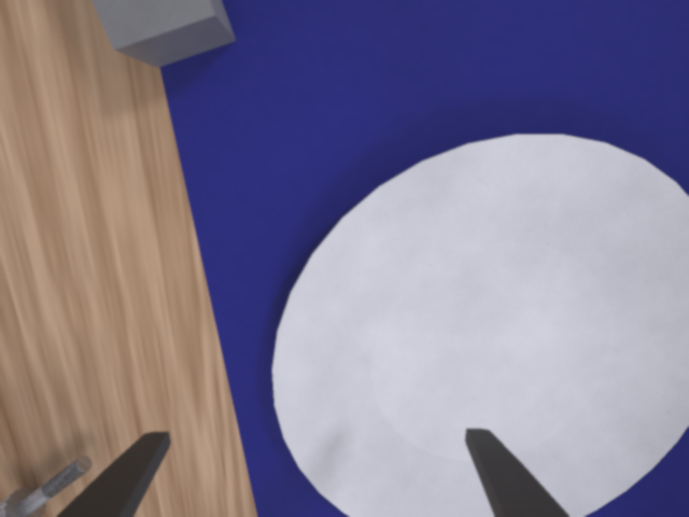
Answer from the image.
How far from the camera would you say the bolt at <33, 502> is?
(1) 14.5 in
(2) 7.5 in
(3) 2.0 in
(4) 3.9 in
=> 2
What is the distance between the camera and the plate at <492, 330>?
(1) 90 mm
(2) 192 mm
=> 2
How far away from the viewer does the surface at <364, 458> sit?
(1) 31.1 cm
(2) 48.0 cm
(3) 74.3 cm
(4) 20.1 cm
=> 4
